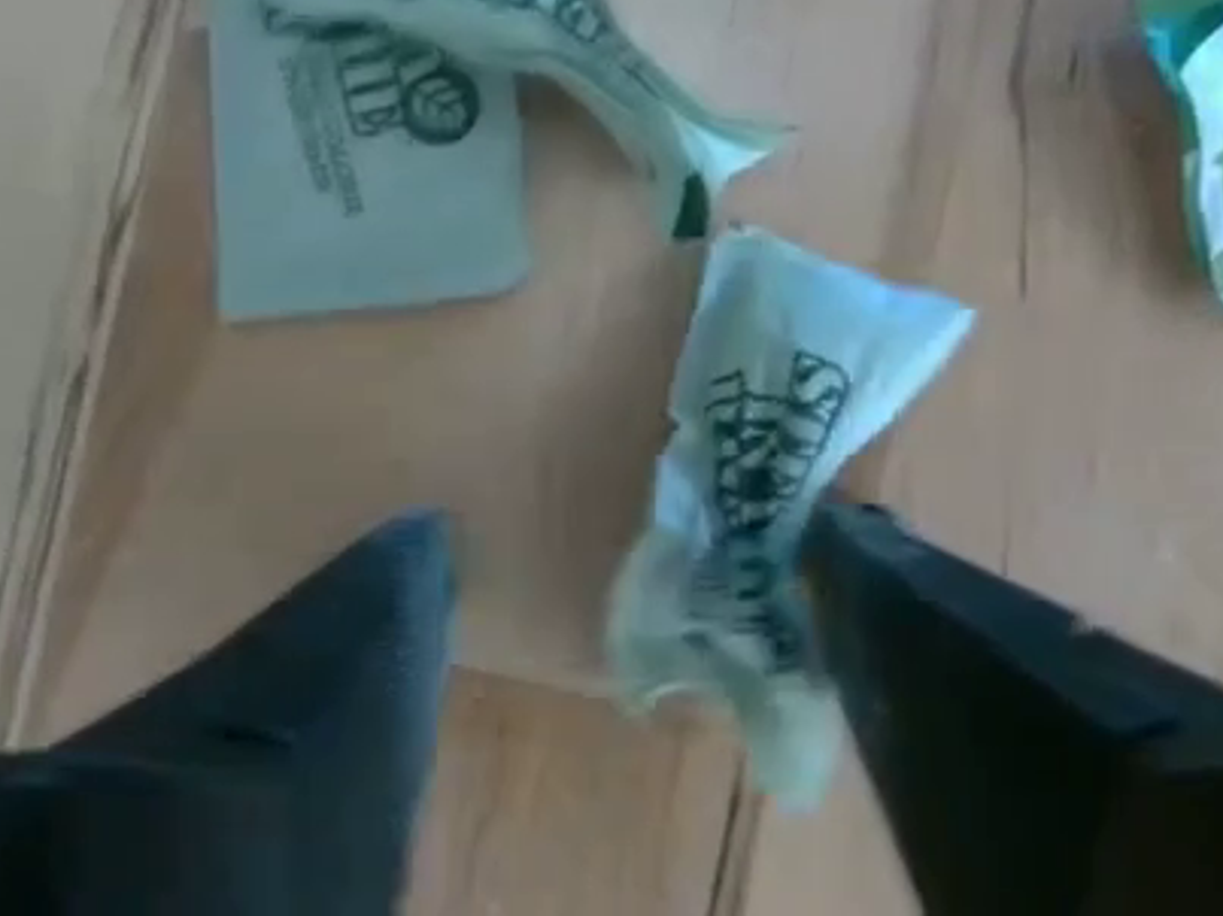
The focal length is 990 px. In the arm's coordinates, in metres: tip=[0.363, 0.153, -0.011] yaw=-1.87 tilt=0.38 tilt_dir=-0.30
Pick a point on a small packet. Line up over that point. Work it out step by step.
Small packet: pixel (820, 344)
Going straight down, the gripper lands at: (643, 541)
Gap right in the picture ≈ 0.014 m
Gap up in the picture ≈ 0.021 m
Picture right, in the arm's axes = (cos(yaw), sin(yaw)) = (cos(-1.87), sin(-1.87)) = (-0.295, -0.956)
Picture up, in the arm's axes = (-sin(yaw), cos(yaw)) = (0.956, -0.295)
Move = gap right × picture right + gap up × picture up = 0.014 × (-0.295, -0.956) + 0.021 × (0.956, -0.295) = (0.016, -0.020) m
Target = tip + move = (0.363, 0.153) + (0.016, -0.020) = (0.379, 0.133) m
Distance to move = √(0.016² + (-0.020)²) = 0.026 m
Lined up to begin with (within 0.02 m)? 0.026 ≥ 0.02, so no
